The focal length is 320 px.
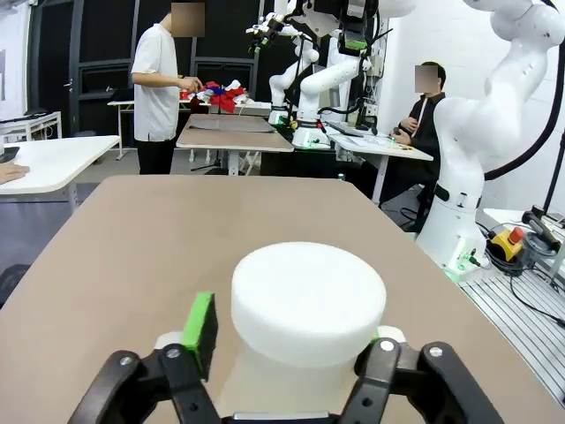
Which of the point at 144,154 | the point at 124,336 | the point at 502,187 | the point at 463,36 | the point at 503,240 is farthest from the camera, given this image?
the point at 463,36

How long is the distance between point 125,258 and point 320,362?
37.4cm

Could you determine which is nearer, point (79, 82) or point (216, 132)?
point (216, 132)

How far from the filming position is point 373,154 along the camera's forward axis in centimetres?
186.6

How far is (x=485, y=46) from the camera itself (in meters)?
2.310

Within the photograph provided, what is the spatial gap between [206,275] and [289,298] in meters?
0.306

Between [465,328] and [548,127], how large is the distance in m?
0.564

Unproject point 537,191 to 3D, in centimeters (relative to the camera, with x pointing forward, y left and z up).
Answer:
(191.2, -198.7, 20.5)

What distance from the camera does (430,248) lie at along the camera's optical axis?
0.685m

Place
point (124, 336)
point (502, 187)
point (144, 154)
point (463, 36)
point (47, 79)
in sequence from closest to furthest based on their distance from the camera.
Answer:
point (124, 336), point (144, 154), point (502, 187), point (463, 36), point (47, 79)

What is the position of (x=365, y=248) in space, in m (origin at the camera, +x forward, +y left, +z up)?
(0.479, -0.130, -0.048)

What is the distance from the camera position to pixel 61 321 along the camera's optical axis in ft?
0.864

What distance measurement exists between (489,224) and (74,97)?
5357mm

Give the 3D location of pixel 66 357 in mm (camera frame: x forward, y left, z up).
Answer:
(226, 197, -128)

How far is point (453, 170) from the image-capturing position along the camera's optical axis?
0.618m

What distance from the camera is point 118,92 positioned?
393.0cm

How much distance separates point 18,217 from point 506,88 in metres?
3.479

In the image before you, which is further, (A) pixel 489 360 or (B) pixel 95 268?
(B) pixel 95 268

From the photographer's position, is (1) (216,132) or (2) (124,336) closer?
(2) (124,336)

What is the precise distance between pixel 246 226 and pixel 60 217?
8.999ft

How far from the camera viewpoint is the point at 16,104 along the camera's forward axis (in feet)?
11.954

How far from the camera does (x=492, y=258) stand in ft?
2.390

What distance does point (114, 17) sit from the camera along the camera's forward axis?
362.9 cm
